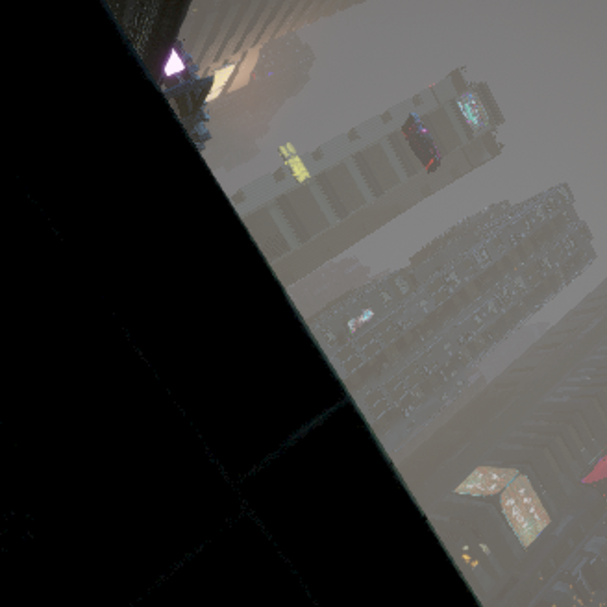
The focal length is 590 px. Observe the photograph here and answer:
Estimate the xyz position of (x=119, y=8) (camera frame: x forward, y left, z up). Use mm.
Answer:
(14336, 3930, 6246)

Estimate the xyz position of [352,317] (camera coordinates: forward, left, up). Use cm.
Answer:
(6766, -583, -200)

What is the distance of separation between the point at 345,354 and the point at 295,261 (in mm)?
12971

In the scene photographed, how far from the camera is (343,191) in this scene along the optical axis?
72032 millimetres

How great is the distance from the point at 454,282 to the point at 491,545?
32.9 metres

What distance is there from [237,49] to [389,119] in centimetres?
2059

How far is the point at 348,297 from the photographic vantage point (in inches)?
2963

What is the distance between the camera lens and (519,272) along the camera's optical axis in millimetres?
77548

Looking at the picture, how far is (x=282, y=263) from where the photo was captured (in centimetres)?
6984

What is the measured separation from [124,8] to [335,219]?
57387 millimetres

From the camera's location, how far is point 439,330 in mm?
72362

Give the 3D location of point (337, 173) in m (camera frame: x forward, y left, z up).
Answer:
(72.22, -4.33, 14.56)

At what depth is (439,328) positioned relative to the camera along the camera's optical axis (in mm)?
72398

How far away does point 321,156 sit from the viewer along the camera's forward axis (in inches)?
2961

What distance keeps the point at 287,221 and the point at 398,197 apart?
18.0 metres

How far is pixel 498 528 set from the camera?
69.8 metres

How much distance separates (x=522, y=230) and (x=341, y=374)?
33.9 metres

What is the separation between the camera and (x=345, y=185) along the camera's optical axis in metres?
72.3
